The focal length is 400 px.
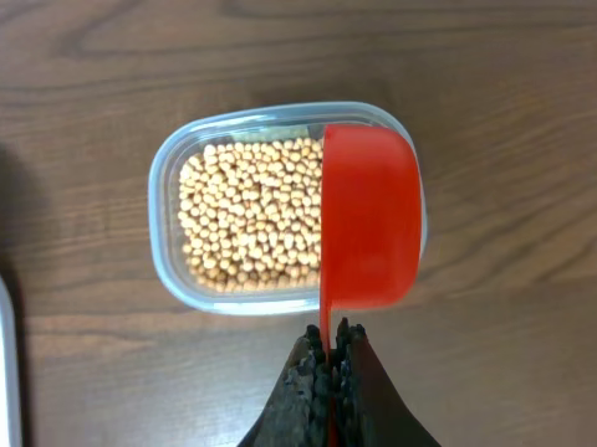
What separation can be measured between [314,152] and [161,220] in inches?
4.06

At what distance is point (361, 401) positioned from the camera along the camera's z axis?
0.063 meters

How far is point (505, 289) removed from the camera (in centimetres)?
29.2

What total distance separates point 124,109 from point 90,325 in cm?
16.9

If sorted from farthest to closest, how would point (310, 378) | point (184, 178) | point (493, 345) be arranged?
point (493, 345) > point (184, 178) > point (310, 378)

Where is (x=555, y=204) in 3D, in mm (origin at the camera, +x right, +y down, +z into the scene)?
(197, -15, 297)

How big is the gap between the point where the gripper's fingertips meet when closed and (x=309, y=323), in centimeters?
20.7

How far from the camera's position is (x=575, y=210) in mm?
295

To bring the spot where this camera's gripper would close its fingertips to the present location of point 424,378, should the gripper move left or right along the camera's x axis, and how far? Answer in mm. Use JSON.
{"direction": "right", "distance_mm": 87}

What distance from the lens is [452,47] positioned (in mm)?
316

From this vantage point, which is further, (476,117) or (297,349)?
(476,117)

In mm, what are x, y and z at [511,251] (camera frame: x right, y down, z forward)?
(161, 21, 295)

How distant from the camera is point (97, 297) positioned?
311 mm

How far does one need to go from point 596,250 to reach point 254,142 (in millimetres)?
265

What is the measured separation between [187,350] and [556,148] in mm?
321

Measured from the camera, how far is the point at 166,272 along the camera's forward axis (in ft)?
0.770

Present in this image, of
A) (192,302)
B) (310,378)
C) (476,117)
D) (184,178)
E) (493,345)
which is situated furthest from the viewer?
(476,117)

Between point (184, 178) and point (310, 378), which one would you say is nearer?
point (310, 378)

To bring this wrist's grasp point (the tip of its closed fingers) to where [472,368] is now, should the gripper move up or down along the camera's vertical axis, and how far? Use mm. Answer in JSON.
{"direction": "down", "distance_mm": 71}

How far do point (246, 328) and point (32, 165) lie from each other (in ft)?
0.694

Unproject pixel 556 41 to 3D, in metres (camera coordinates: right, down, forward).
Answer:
(0.208, -0.147, 0.311)

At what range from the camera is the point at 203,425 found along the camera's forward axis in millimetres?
296

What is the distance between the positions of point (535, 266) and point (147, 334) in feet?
0.966

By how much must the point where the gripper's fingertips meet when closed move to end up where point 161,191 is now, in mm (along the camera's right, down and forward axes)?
(-86, -53, 150)

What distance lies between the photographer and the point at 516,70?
1.018ft

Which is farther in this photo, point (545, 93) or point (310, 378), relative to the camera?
point (545, 93)

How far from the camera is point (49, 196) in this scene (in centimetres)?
32.2
